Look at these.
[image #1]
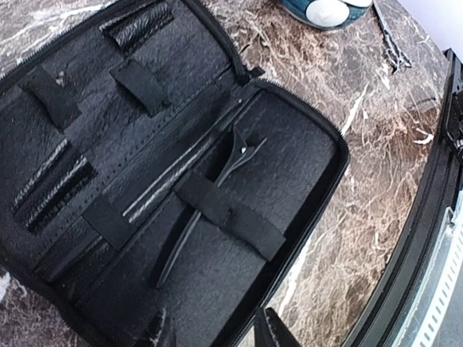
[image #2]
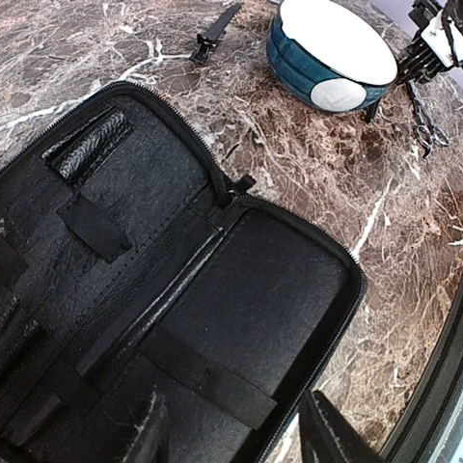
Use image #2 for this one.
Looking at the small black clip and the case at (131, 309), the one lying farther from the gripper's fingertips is the small black clip.
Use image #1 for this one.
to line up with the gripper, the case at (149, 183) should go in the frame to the right.
